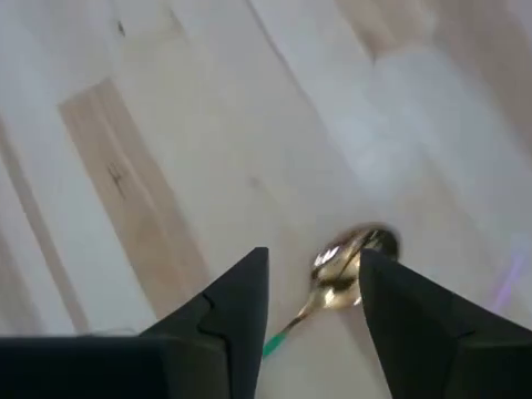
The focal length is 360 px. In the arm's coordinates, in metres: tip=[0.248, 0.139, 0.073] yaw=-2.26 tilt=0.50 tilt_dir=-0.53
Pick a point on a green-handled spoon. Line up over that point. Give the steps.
Green-handled spoon: at (345, 266)
Where the gripper would land: (315, 257)
Gap right in the image ≈ 0.016 m
Gap up in the image ≈ -0.005 m
Image right, in the arm's axes = (cos(yaw), sin(yaw)) = (cos(-2.26), sin(-2.26)) = (-0.636, -0.772)
Image up, in the arm's axes = (-sin(yaw), cos(yaw)) = (0.772, -0.636)
Move = gap right * image right + gap up * image up = 0.016 * (-0.636, -0.772) + (-0.005) * (0.772, -0.636) = (-0.014, -0.009) m
New position = tip + move = (0.248, 0.139) + (-0.014, -0.009) = (0.234, 0.130) m
Length of the move = sqrt((-0.014)^2 + (-0.009)^2) = 0.017 m
Already lined up (within 0.02 m)? 0.017 < 0.02, so yes
